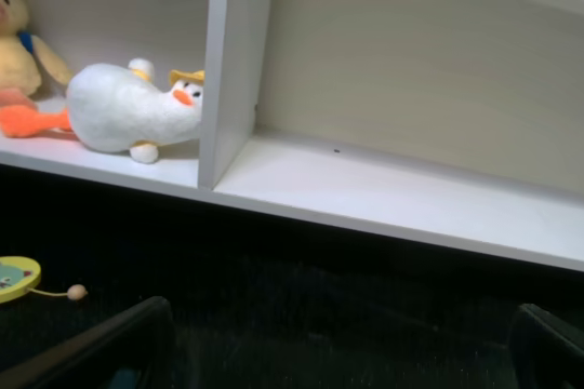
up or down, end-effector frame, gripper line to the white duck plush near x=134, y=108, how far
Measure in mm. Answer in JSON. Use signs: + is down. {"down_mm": -5}
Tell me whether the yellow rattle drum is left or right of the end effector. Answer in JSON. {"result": "left"}
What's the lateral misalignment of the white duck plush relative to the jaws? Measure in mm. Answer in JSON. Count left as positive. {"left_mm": 165}
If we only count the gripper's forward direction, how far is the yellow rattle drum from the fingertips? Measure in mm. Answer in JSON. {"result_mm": 129}
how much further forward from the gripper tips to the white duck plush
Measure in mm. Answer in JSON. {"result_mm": 198}
